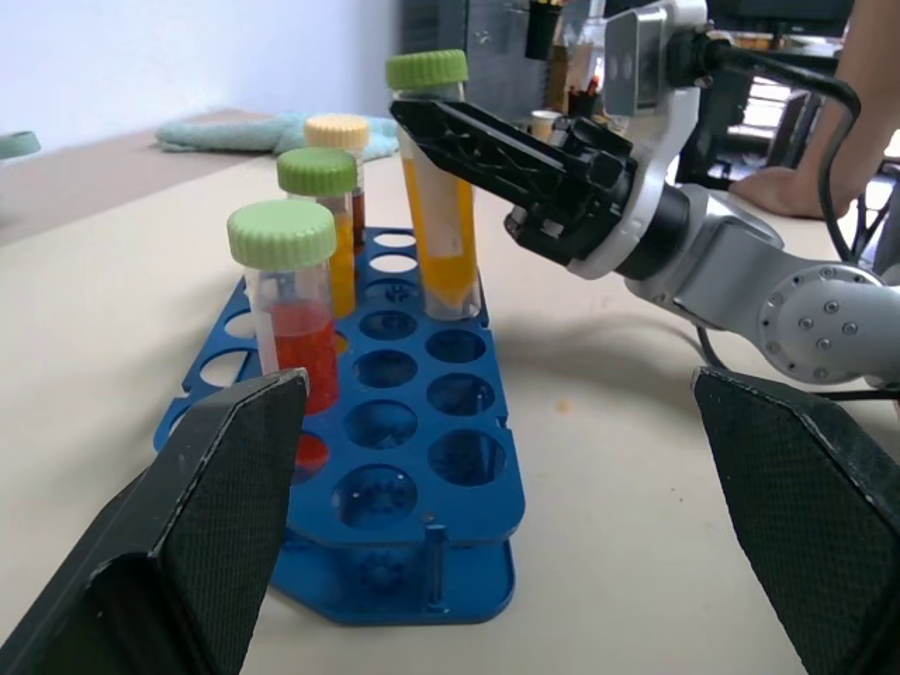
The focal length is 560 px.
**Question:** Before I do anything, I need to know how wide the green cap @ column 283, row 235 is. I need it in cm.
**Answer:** 3.2

